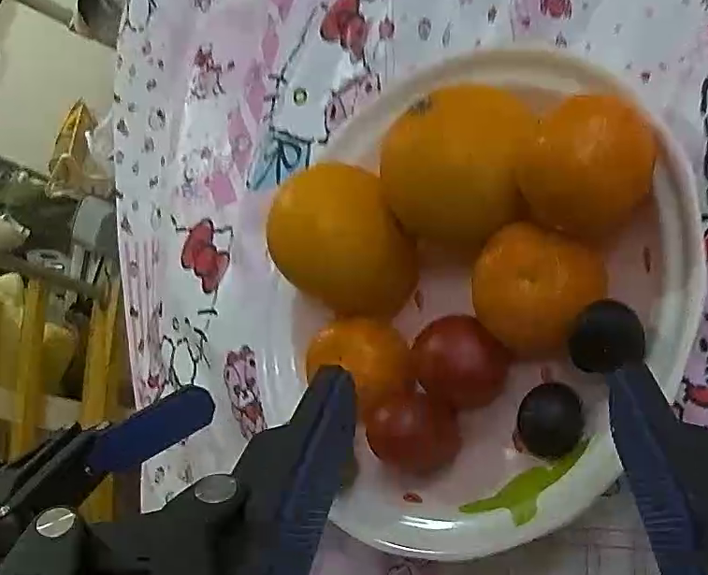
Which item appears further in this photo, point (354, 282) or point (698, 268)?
point (354, 282)

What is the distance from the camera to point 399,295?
23.3cm

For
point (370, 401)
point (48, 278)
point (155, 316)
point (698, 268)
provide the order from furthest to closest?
1. point (48, 278)
2. point (155, 316)
3. point (370, 401)
4. point (698, 268)

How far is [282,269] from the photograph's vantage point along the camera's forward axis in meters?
0.23

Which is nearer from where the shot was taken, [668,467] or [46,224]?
[668,467]

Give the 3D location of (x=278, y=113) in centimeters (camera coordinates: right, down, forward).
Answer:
(-4.7, -10.1, 33.1)

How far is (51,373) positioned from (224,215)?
1.57m

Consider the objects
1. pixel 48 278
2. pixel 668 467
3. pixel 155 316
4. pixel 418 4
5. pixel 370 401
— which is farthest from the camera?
pixel 48 278

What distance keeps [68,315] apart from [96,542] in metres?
2.22

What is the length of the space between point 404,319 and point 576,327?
9.5cm

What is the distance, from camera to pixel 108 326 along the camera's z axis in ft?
4.78

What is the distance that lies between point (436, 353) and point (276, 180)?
0.15 metres

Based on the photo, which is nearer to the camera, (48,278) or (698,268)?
(698,268)

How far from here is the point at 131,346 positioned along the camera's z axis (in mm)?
473

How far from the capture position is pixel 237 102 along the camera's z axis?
1.212 ft

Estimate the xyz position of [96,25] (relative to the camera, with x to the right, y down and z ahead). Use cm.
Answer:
(-41.2, -37.6, 75.6)

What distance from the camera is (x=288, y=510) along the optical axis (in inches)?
3.32

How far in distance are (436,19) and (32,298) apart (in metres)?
1.60

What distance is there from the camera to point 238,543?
0.08 m

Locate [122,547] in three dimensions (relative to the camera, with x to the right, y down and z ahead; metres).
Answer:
(-0.037, 0.040, 0.078)

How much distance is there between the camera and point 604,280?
169 millimetres

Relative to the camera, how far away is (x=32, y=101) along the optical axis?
6.929ft

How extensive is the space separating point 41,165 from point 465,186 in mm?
2421
